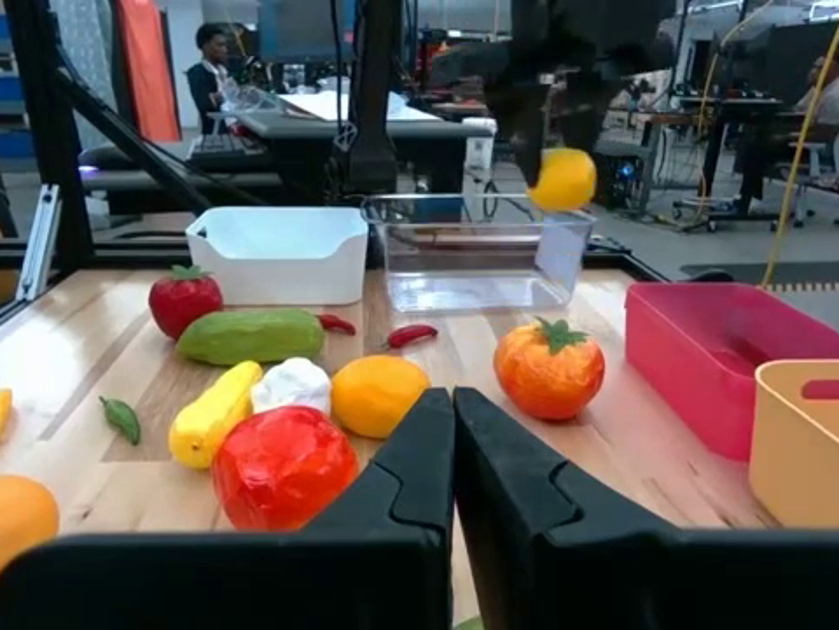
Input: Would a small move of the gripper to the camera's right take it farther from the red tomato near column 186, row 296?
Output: Yes.
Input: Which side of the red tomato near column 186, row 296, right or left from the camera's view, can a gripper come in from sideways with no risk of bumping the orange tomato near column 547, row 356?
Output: Left.
